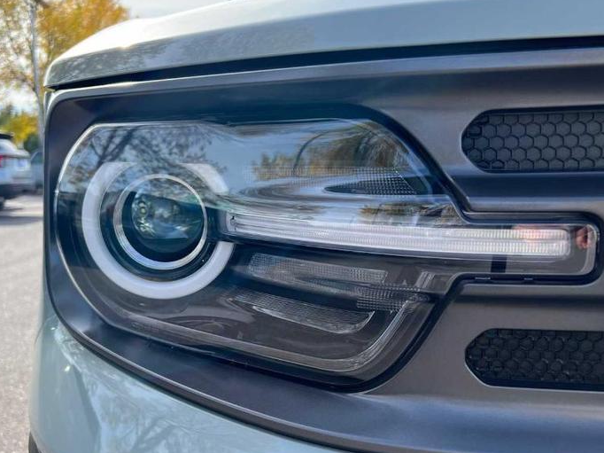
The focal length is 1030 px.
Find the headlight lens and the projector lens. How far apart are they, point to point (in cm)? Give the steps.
Headlight lens: at (281, 239), depth ≈ 86.0 cm
Projector lens: at (160, 222), depth ≈ 92.9 cm
Gap in the image plane ≈ 11.0 cm
Depth gap = 92.9 - 86.0 = 6.9 cm
Total distance = sqrt(gap in the image plane^2 + depth gap^2) = sqrt(11.0^2 + 6.9^2) = 13.0 cm
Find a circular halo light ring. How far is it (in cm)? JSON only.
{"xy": [116, 266], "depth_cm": 94.8}
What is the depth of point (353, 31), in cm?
82.3
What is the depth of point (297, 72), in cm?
83.5
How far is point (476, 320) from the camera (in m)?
0.81
